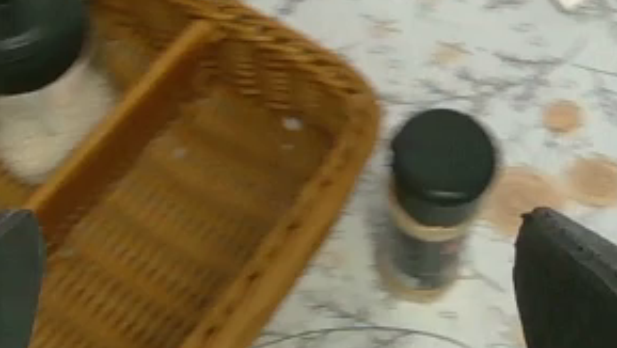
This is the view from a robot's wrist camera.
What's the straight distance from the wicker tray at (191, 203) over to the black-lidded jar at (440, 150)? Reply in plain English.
From the wicker tray at (191, 203) to the black-lidded jar at (440, 150) it is 0.144 meters.
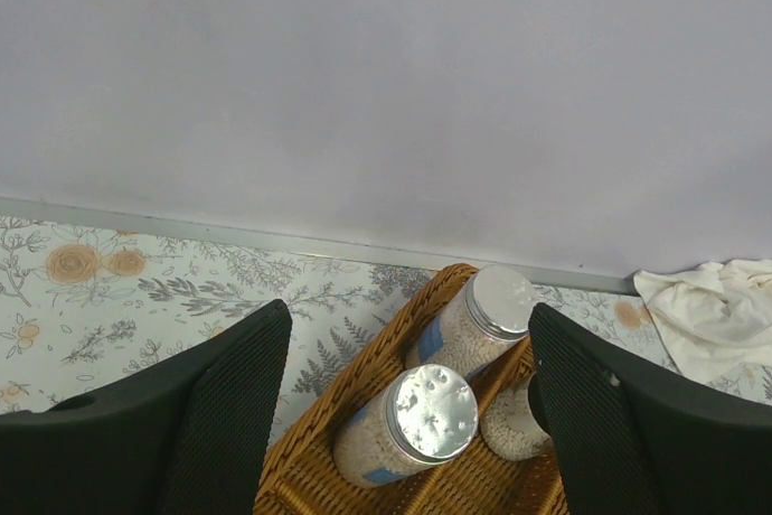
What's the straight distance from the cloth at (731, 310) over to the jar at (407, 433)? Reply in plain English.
From the cloth at (731, 310) to the jar at (407, 433) it is 0.537 meters.
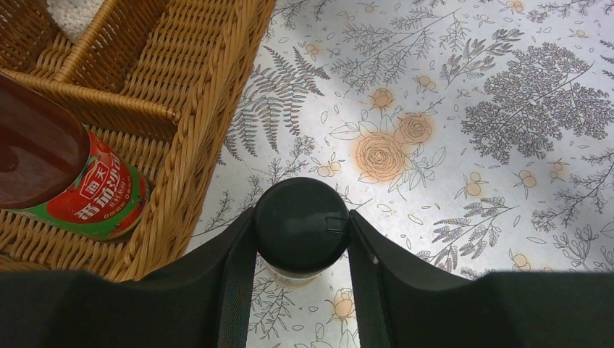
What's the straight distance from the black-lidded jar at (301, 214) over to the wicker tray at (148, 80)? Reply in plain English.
From the black-lidded jar at (301, 214) to the wicker tray at (148, 80) it is 0.219 meters.
